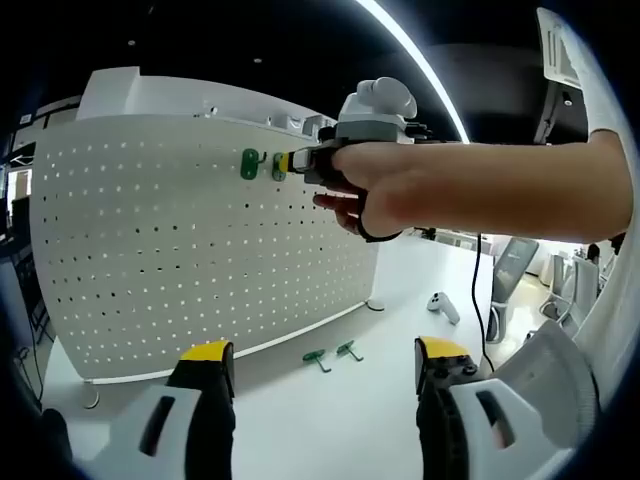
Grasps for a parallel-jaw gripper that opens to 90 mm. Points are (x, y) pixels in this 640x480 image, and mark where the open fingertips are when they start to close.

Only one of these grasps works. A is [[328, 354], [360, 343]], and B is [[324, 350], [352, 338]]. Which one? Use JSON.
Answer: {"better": "A", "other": "misses"}

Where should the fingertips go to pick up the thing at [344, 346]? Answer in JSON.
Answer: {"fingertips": [[329, 355], [359, 343]]}

